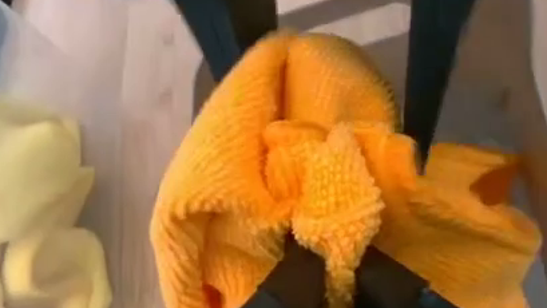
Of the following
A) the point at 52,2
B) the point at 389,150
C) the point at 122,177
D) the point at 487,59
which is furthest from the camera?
the point at 52,2

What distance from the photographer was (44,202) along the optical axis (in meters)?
0.243

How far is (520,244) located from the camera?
4.96 inches

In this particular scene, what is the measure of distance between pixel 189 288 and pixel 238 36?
0.241ft

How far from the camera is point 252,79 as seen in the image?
0.124 metres

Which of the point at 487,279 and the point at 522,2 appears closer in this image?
the point at 487,279

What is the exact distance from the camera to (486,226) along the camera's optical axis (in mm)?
120

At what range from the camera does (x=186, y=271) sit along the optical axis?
0.108 m

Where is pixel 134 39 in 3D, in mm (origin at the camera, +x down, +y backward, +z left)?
(-93, -368, 114)

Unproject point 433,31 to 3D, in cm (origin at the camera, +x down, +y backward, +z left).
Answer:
(-3.2, -11.3, -4.2)

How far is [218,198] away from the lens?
0.338ft

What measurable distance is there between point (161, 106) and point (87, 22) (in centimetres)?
14.6

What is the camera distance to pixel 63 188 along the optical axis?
254 millimetres

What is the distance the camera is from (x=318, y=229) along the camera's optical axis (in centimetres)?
9.4

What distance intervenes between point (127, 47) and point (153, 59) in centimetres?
3.6

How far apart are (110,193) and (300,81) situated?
0.740 ft

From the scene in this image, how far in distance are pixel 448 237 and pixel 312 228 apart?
4.7 centimetres

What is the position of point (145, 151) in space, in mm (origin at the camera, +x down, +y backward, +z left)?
(-1, -313, 91)

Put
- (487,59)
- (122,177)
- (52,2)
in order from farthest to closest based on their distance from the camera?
(52,2) > (122,177) > (487,59)

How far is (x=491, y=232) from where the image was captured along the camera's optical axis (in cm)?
12.1

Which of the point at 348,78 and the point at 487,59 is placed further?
the point at 487,59

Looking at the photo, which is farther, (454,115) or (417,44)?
(454,115)

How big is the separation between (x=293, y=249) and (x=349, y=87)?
0.179 ft
